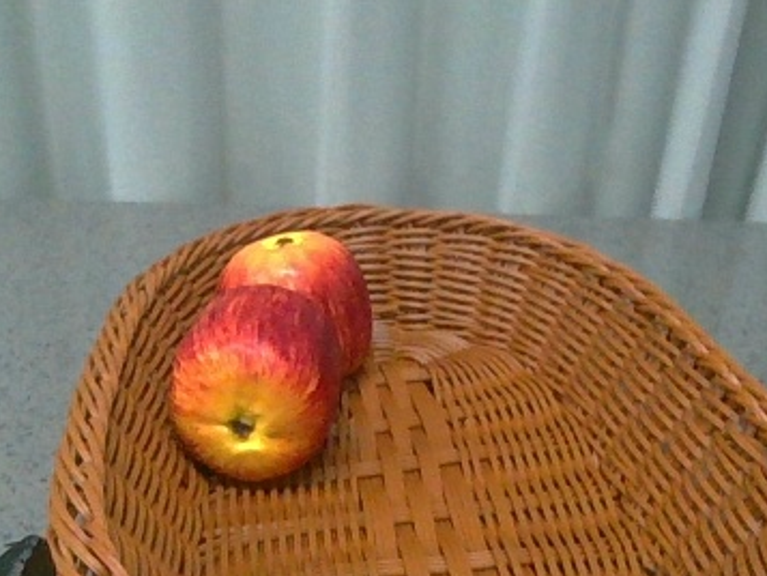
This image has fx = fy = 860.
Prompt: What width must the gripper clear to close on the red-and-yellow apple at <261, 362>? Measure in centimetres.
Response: Around 6.2 cm across.

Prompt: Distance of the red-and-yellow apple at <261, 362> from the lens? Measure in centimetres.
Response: It's roughly 30.4 cm from the lens.

